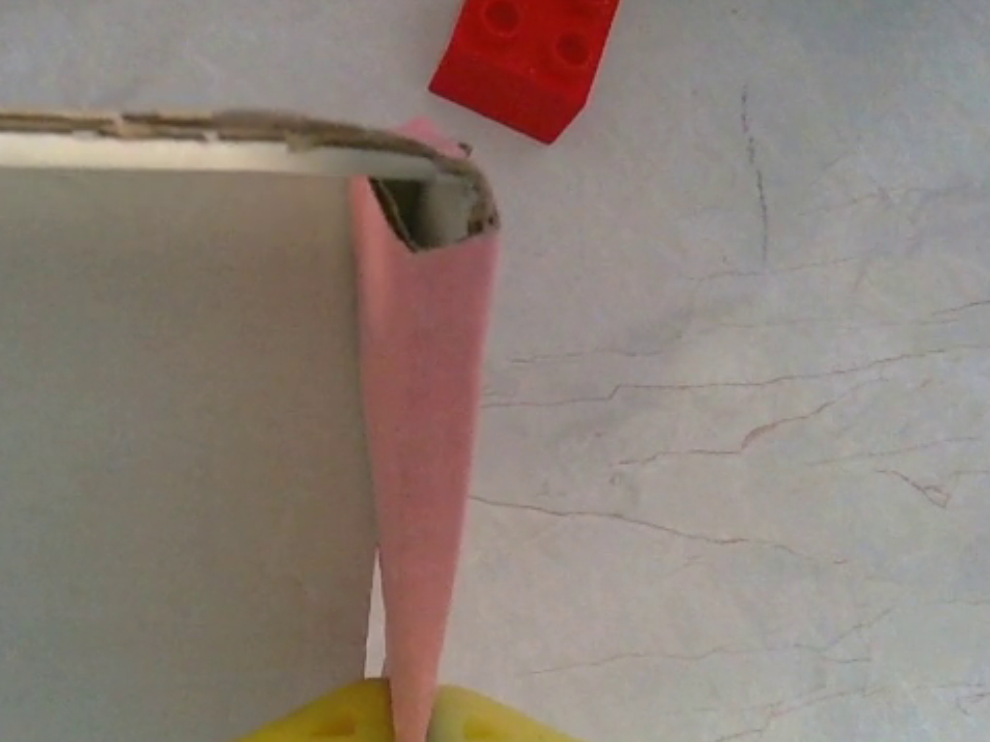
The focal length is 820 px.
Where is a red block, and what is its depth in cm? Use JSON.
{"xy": [520, 61], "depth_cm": 16.8}
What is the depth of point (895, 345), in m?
0.203
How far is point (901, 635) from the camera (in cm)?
19.4
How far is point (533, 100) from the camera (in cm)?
17.5
